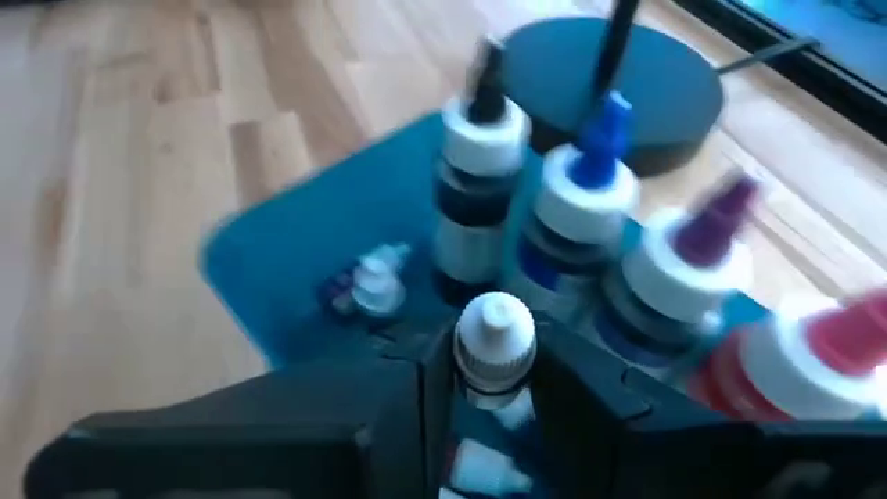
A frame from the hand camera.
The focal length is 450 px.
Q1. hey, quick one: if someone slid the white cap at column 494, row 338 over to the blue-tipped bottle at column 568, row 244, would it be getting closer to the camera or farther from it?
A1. farther

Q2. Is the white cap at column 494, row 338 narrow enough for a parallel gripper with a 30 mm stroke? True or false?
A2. true

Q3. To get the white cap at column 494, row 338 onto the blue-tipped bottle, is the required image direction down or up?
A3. up

